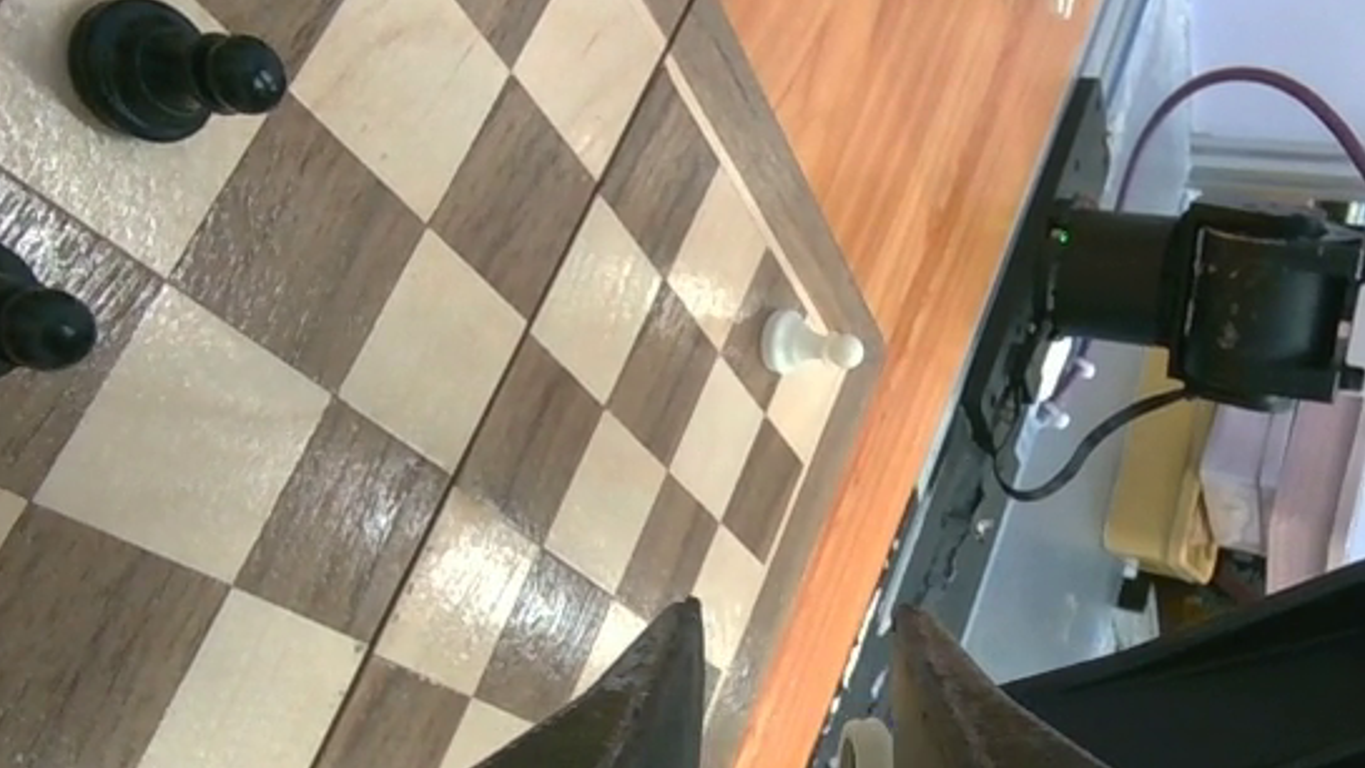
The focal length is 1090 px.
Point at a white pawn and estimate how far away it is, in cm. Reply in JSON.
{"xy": [799, 347], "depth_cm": 26.9}
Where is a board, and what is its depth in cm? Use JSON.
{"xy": [274, 550], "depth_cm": 15.6}
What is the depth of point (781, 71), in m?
0.300
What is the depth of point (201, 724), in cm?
15.1
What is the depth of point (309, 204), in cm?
15.0
